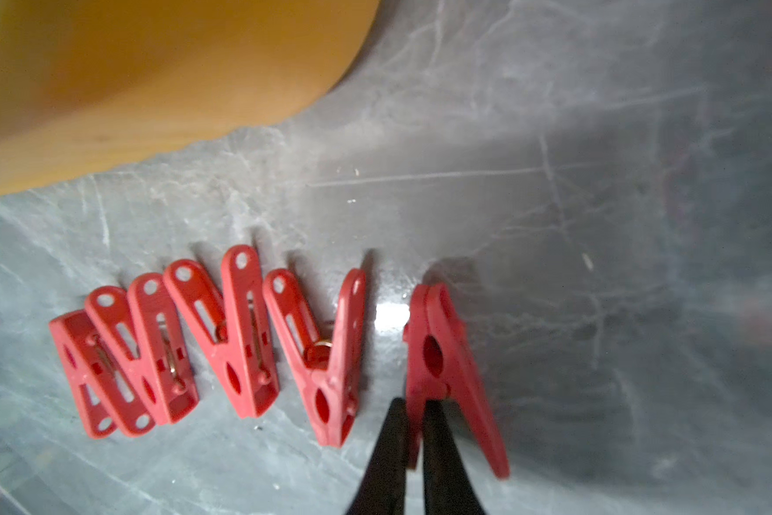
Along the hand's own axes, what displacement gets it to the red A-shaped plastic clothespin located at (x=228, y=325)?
55 millimeters to the left / 26 millimeters up / 8 millimeters forward.
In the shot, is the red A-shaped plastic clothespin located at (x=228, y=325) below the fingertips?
No.
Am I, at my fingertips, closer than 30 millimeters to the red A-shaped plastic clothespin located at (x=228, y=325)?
No.
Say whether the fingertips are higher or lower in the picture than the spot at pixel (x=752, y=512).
Higher.
